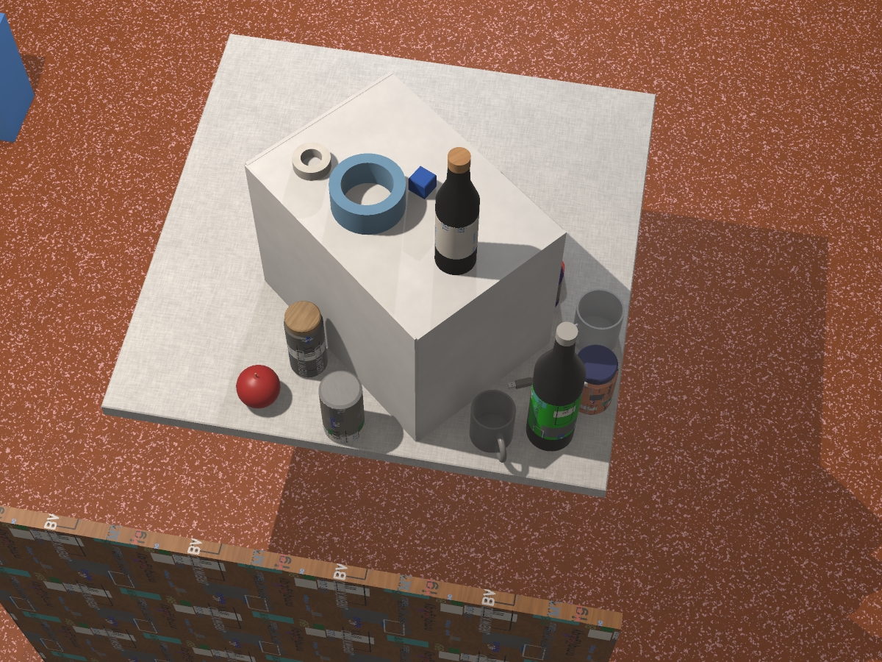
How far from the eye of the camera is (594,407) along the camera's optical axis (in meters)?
2.159

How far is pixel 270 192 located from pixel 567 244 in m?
0.579

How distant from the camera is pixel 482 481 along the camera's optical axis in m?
2.886

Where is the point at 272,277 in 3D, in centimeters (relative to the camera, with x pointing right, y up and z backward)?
(-27.8, 8.8, -226.6)

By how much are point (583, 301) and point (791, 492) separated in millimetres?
911

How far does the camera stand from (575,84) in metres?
2.542

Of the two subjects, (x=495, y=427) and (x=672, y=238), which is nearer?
(x=495, y=427)

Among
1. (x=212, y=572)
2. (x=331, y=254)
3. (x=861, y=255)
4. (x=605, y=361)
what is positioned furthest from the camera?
(x=861, y=255)

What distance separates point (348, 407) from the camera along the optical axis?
205.6cm

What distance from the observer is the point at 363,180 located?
202.3 cm

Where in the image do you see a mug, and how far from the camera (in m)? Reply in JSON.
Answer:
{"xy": [598, 318], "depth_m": 2.275}

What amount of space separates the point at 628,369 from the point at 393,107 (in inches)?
44.40

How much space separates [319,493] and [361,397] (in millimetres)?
843

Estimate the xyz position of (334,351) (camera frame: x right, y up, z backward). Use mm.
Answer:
(-173, -33, -2227)

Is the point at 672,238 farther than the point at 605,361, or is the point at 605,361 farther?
the point at 672,238

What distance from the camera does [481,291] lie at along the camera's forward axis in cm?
193.3

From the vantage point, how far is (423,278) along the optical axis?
6.378 feet

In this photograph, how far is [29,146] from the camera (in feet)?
10.931
